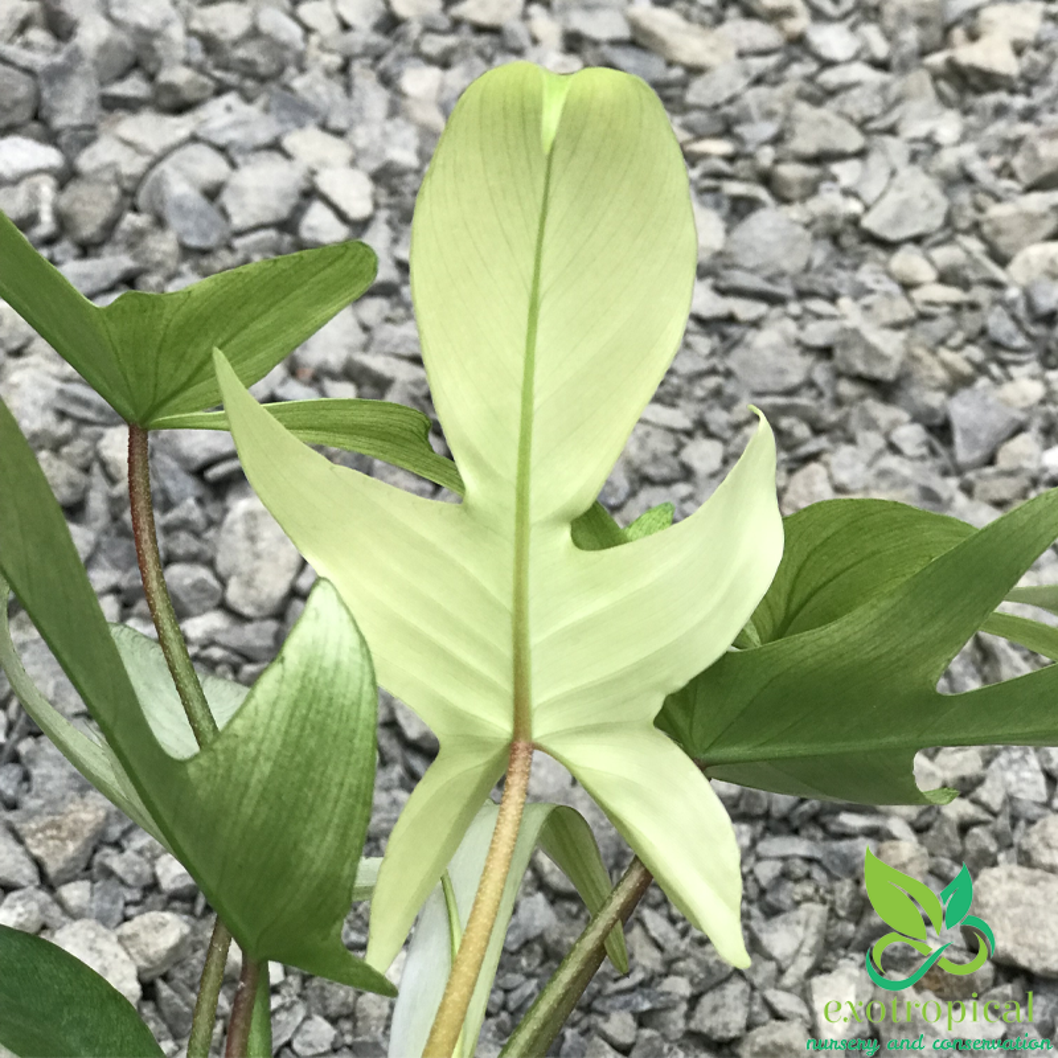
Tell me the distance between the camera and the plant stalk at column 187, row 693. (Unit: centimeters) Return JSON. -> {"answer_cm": 39.9}
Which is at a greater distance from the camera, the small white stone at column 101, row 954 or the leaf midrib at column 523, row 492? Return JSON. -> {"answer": "small white stone"}
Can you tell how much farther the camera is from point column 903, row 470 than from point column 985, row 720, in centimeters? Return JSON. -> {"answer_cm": 44.7}
